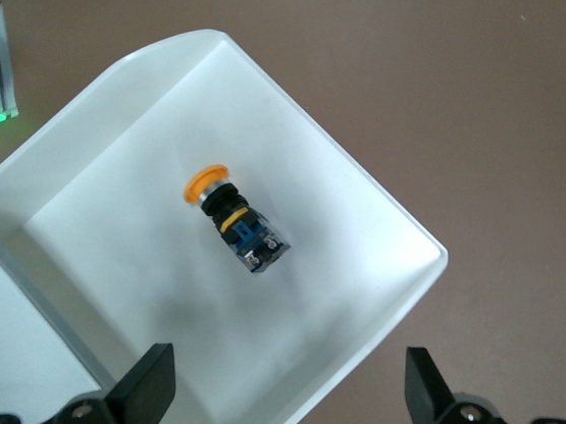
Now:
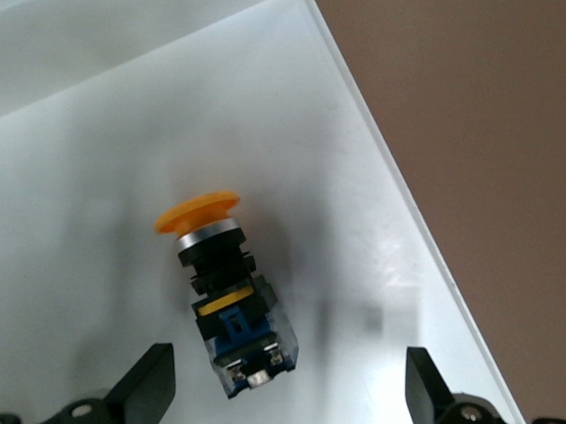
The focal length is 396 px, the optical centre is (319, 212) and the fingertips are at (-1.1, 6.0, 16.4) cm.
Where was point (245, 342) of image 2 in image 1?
[251, 239]
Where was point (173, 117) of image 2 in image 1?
[175, 139]
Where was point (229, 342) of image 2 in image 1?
[243, 242]
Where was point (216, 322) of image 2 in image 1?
[232, 233]
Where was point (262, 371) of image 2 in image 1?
[267, 253]
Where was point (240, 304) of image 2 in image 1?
[242, 218]
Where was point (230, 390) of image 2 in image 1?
[252, 268]
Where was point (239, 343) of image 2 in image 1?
[248, 240]
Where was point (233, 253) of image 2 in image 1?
[229, 196]
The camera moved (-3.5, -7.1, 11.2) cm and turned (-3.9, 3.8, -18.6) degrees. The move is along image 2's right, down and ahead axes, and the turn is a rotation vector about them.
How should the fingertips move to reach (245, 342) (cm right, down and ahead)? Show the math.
Same point in image 1: (251, 239)
Lens distortion: small
Without the rotation = (251, 239) rotated by (3.9, -3.8, 18.6) degrees = (223, 185)
Shift in y = 185 - 342 = -157 px
Pixels from centre = 185 - 212 = -27 px
Depth = (focal length * move down - pixels from centre * move ahead) / shift = (396 * (-7.1) - (-27) * 11.2) / (-157) = (-2811.6 - (-302.4)) / (-157) = -2509.2 / (-157) = 16.0 cm
Right of the camera = (x - centre x) * depth / focal length = (245 - 319) * 16.0 / 396 = -3.0 cm
Down from the camera = (y - centre y) * depth / focal length = (342 - 212) * 16.0 / 396 = 5.3 cm
Offset = (right, down, depth) - fingertips = (-3.0, 5.3, 16.0) - (-1.1, 6.0, 16.4) = (-1.9, -0.7, -0.4) cm
Is that point where the fingertips would close? yes
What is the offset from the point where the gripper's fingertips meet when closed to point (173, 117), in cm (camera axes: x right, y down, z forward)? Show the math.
Same point in image 1: (175, 139)
Lens distortion: small
Without the rotation = (175, 139) rotated by (3.9, -3.8, 18.6) degrees = (179, 60)
Shift in y = 60 - 117 = -57 px
Pixels from centre = 60 - 212 = -152 px
Depth = (focal length * move down - pixels from centre * move ahead) / shift = (396 * (-7.1) - (-152) * 11.2) / (-57) = (-2811.6 - (-1702.4)) / (-57) = -1109.2 / (-57) = 19.5 cm
Right of the camera = (x - centre x) * depth / focal length = (173 - 319) * 19.5 / 396 = -7.2 cm
Down from the camera = (y - centre y) * depth / focal length = (117 - 212) * 19.5 / 396 = -4.7 cm
Offset = (right, down, depth) - fingertips = (-7.2, -4.7, 19.5) - (-1.1, 6.0, 16.4) = (-6.1, -10.7, 3.1) cm
Is that point where the fingertips would close? no
